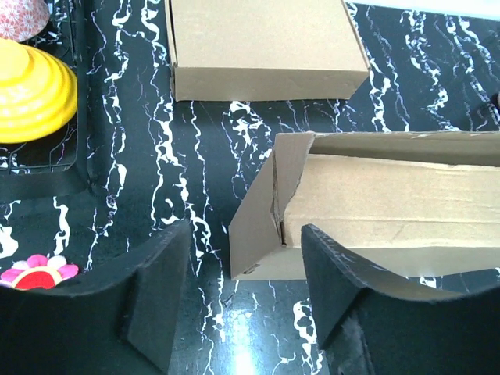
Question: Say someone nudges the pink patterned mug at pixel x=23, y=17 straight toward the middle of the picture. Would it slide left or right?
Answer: right

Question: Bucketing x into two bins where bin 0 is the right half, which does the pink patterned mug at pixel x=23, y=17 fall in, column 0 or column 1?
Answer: column 1

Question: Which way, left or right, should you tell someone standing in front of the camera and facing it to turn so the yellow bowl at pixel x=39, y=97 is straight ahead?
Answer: right

